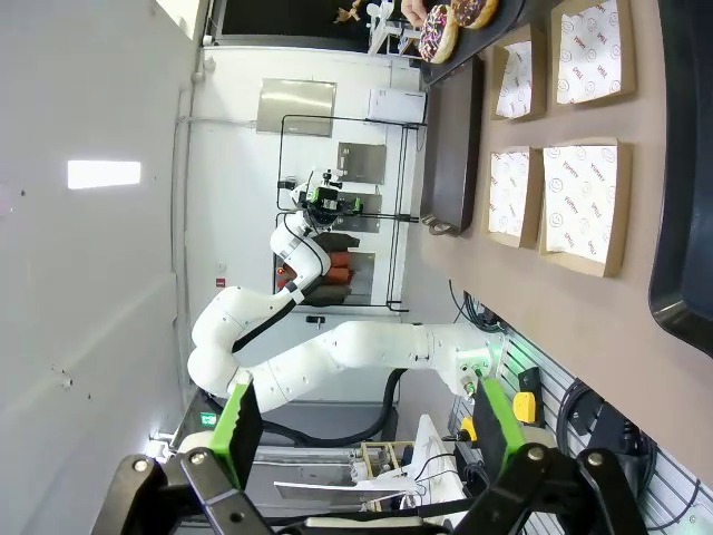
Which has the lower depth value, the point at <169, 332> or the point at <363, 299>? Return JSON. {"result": "point at <169, 332>"}
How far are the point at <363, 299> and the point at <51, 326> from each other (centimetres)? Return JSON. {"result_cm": 330}
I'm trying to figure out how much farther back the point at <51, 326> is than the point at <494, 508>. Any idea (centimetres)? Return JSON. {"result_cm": 178}
